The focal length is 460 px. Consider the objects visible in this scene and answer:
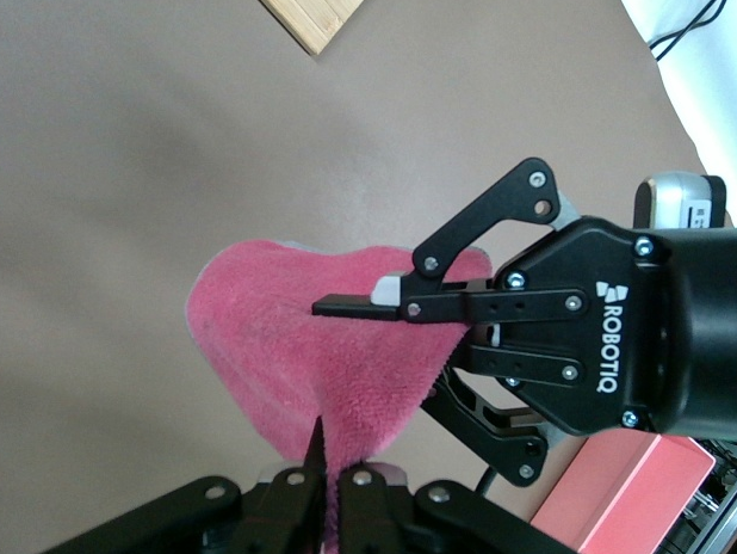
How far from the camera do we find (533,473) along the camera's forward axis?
171mm

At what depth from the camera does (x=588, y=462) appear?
69.8 cm

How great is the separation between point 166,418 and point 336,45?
1.418 ft

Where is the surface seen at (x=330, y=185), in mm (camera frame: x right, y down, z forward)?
(-41, -100, 510)

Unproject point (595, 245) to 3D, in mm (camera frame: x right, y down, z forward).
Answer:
(67, -9, 136)

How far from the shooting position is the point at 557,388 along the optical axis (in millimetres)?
144

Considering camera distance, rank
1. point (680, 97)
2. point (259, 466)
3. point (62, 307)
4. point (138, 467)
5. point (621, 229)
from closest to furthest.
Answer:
1. point (621, 229)
2. point (62, 307)
3. point (138, 467)
4. point (259, 466)
5. point (680, 97)

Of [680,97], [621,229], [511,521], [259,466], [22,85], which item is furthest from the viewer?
[680,97]

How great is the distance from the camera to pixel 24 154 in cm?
39.0

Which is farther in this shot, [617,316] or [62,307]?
[62,307]

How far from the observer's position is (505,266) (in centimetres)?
14.7

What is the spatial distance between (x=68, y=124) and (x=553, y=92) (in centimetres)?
55.4

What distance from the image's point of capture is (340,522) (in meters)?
0.10

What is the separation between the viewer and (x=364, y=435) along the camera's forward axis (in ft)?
0.42

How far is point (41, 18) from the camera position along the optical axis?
0.37 m

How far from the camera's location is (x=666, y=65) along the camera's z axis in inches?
26.90

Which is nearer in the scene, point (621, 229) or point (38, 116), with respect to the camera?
point (621, 229)

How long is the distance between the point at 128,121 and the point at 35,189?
0.10 m

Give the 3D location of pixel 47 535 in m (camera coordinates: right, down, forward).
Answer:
(-0.335, 0.269, 0.474)

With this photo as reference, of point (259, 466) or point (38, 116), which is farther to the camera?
point (259, 466)

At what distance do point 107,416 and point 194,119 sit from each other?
0.31 meters

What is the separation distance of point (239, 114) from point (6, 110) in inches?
7.33

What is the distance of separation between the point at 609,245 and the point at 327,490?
109mm
